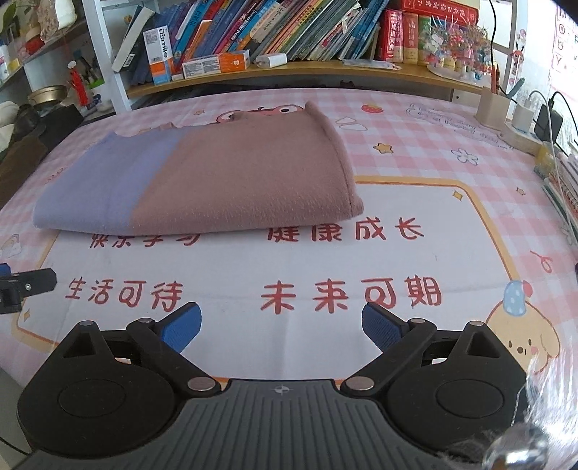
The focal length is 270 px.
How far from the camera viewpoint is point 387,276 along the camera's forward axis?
0.620 feet

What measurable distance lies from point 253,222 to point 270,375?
0.116 meters

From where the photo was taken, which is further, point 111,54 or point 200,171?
point 111,54

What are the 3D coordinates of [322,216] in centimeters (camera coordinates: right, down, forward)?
(3.2, -1.8, 20.3)

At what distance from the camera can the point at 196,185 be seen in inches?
9.29

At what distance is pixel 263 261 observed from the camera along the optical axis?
0.683ft

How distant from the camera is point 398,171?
27.2 centimetres

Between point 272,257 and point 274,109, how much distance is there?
11.82 inches

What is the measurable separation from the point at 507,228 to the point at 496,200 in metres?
0.044

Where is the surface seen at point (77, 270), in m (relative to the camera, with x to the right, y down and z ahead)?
(-0.204, 0.030, 0.217)

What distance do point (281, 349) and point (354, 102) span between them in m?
0.416

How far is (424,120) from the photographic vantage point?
1.185 ft

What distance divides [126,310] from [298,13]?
60.9cm

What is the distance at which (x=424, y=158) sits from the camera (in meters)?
0.289

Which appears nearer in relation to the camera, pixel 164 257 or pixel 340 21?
pixel 164 257

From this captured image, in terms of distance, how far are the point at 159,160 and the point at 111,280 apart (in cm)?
15.4

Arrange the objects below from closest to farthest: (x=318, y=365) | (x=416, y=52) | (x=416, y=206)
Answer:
(x=318, y=365)
(x=416, y=206)
(x=416, y=52)

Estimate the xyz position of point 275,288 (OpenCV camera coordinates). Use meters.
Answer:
(-0.003, 0.034, 0.191)

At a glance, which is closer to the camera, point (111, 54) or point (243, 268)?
point (243, 268)

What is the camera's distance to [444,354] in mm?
77

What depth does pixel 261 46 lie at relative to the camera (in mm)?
491

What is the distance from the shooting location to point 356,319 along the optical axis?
170 mm

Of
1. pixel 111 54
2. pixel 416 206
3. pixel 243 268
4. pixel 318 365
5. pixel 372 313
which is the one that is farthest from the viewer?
pixel 111 54
